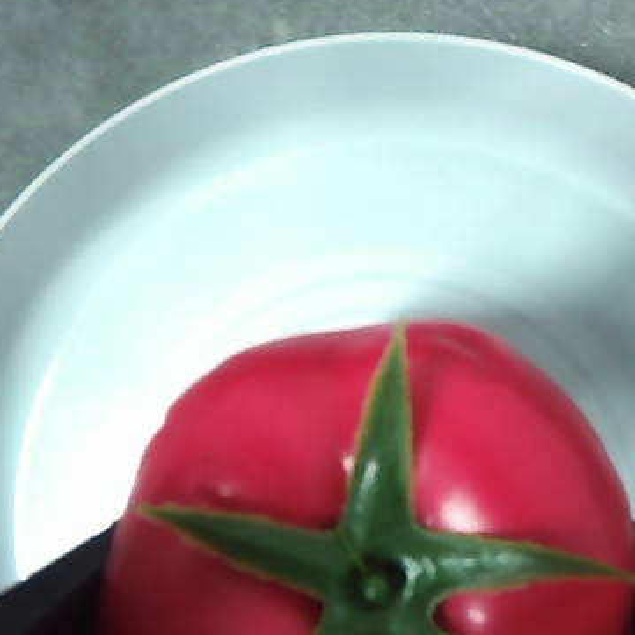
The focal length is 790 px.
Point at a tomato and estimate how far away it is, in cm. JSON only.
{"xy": [372, 572], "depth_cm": 8.3}
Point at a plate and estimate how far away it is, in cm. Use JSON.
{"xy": [359, 178], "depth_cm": 15.8}
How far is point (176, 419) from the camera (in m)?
0.099
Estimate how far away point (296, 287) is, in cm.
16.0
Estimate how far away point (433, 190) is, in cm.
15.6
